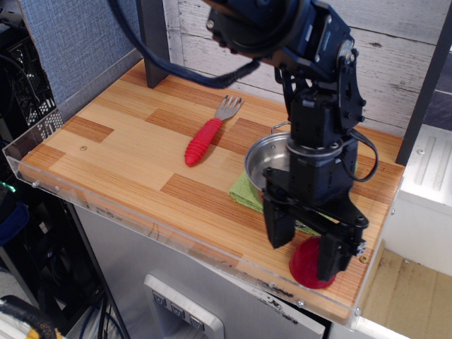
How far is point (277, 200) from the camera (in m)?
0.36
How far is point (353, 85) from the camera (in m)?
0.28
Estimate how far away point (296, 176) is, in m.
0.32
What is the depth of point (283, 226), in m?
0.37
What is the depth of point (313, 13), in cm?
23.3
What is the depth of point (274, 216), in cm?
35.8
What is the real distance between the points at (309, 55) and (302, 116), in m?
0.06
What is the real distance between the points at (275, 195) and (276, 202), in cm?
0.5
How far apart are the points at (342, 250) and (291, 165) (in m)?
0.07
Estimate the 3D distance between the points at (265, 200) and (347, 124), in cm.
10.0
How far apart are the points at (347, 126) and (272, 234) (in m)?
0.12
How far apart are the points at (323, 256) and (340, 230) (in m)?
0.03
